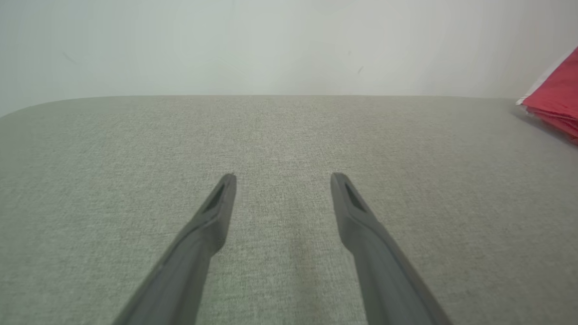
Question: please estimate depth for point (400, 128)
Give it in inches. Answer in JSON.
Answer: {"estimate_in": 11.2}

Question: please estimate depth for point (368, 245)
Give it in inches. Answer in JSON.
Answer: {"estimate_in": 2.8}

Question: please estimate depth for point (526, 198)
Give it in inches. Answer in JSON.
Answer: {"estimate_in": 7.9}

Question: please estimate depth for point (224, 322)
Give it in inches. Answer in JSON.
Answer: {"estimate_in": 4.4}

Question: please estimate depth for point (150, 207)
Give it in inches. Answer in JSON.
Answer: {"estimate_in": 6.3}

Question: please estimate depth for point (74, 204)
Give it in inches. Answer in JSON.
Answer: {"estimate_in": 6.3}

